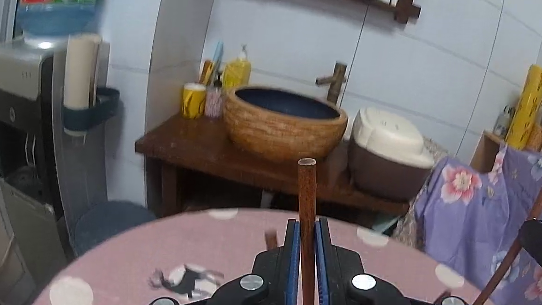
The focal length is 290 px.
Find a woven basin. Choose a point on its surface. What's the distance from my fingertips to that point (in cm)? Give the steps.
Where the fingertips would meet: pixel (307, 228), depth: about 13.1 cm
Woven basin: pixel (286, 122), depth: about 72.4 cm
Ahead = object depth - fingertip depth = 72.4 - 13.1 = 59.3 cm
Right of the fingertips: about -5.4 cm
Down from the fingertips: about -11.2 cm
Distance = sqrt(ahead^2 + right^2 + down^2) = sqrt(59.3^2 + (-5.4)^2 + (-11.2)^2) = 60.6 cm
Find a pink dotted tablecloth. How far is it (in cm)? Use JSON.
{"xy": [119, 270], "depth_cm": 33.2}
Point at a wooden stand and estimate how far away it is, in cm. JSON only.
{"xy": [185, 139], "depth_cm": 80.1}
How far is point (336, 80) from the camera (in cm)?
102.7
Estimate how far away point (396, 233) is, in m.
0.792
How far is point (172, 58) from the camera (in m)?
0.816
